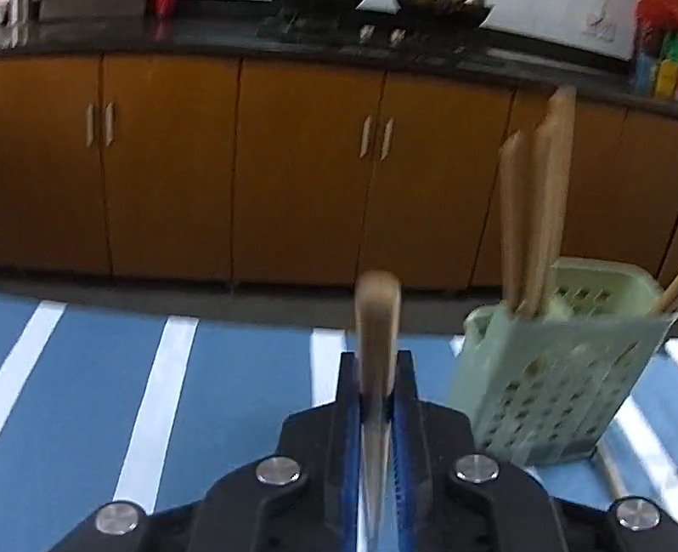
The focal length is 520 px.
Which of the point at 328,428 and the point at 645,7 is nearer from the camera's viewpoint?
the point at 328,428

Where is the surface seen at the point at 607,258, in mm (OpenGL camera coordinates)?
(945, 50, -1668)

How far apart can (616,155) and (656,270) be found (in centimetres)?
55.8

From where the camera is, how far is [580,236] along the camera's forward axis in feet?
5.27

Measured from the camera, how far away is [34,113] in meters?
1.21

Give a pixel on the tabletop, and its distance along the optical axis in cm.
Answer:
(55, 452), 30.8 cm

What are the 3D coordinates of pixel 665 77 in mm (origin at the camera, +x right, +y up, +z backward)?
(1282, 769, -1657)

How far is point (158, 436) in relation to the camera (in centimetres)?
34.1

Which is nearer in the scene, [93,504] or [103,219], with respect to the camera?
[93,504]

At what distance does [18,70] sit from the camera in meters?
1.14

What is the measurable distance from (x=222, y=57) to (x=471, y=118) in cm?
69.3

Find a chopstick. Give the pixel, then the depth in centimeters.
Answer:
(378, 359), 11.0 centimeters

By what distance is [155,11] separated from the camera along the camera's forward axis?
157.2 cm

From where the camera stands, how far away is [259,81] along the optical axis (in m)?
1.26

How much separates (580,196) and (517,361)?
4.722ft

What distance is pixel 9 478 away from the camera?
11.02 inches

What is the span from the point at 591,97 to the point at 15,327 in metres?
1.52

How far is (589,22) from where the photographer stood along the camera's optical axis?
1751 millimetres
